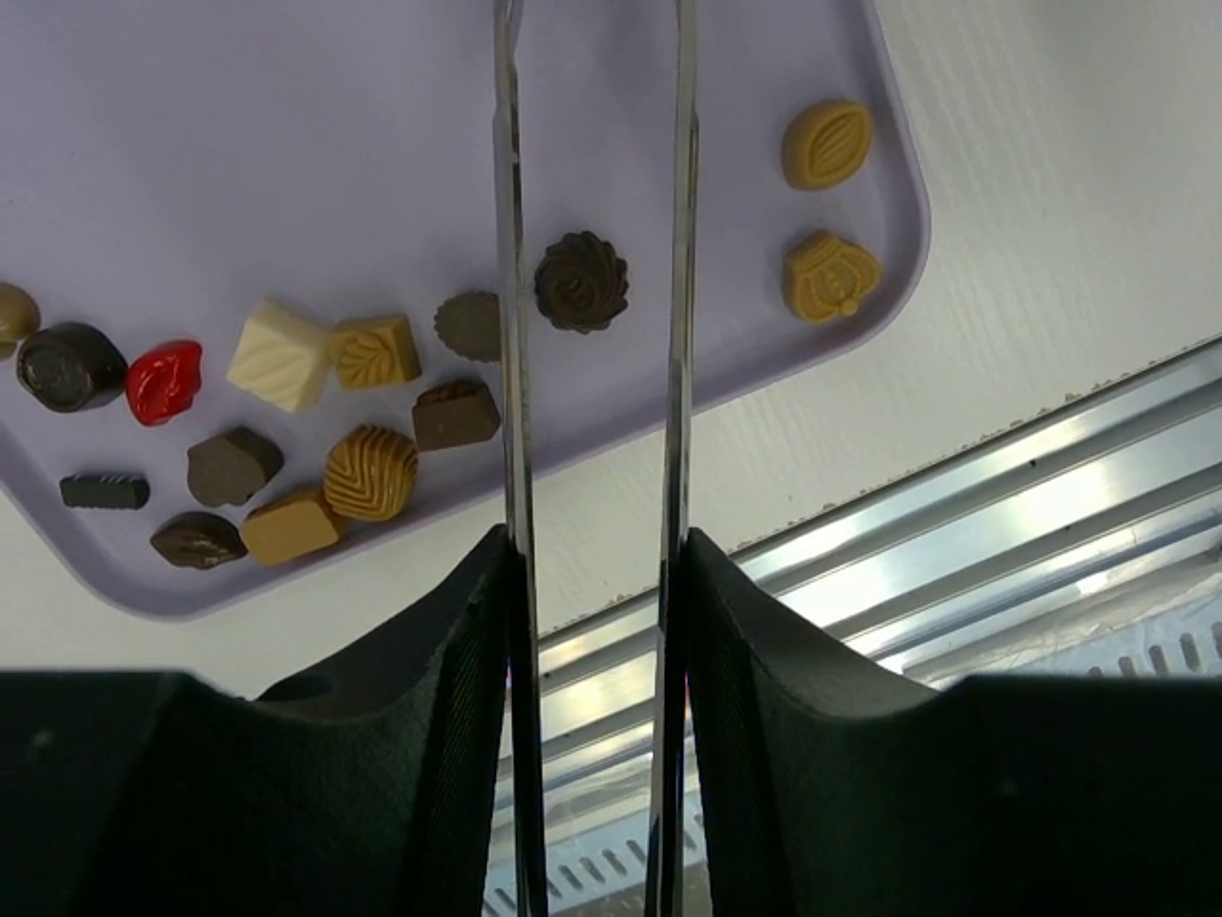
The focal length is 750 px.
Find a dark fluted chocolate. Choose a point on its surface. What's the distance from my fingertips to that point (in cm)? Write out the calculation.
Where the fingertips would meet: pixel (595, 555), depth ≈ 14.9 cm
Dark fluted chocolate: pixel (583, 281), depth ≈ 21.2 cm
Ahead = object depth - fingertip depth = 21.2 - 14.9 = 6.3 cm
Right of the fingertips ≈ -0.5 cm
Down from the fingertips ≈ -6.9 cm
Distance = √(ahead² + right² + down²) = √(6.3² + (-0.5)² + (-6.9)²) = 9.4 cm
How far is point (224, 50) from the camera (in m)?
0.207
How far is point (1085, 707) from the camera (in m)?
0.034
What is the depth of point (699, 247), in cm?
22.3
